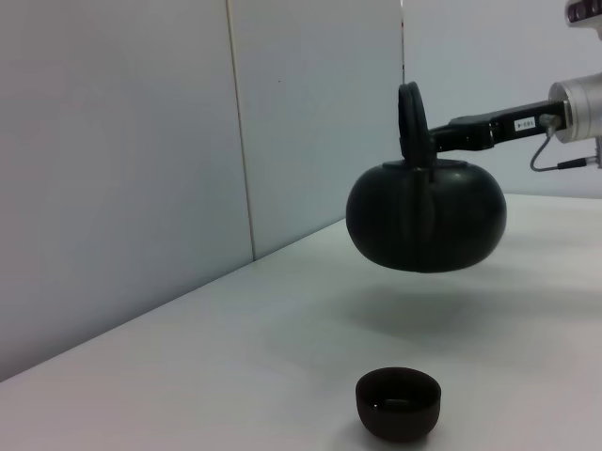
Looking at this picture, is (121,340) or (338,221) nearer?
(121,340)

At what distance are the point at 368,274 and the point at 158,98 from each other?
0.282 metres

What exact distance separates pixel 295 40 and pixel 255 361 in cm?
42.5

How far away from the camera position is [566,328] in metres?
0.462

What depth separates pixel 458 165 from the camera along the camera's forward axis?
435 millimetres

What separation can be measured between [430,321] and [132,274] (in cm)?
28.5

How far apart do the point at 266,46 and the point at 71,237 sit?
32.0cm

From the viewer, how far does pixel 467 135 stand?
47.9 centimetres

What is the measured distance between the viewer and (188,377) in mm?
442

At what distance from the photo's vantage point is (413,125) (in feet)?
1.398

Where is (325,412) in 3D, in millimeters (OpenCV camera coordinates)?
(21, 122, 381)

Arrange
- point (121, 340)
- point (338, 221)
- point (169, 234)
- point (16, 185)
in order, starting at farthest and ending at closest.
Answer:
point (338, 221), point (169, 234), point (121, 340), point (16, 185)

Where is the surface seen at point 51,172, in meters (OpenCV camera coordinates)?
(-0.203, -0.046, 0.483)

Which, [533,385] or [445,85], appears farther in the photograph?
[445,85]

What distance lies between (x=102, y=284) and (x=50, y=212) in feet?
0.283

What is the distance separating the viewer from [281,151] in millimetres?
715

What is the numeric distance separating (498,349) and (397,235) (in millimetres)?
118

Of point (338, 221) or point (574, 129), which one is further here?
point (338, 221)

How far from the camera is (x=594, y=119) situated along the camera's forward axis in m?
0.461

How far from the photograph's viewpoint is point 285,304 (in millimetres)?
559

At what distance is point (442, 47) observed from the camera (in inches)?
35.40

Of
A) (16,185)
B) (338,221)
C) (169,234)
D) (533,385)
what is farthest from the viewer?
(338,221)

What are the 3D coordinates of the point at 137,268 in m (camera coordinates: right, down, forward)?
(-0.154, 0.040, 0.564)
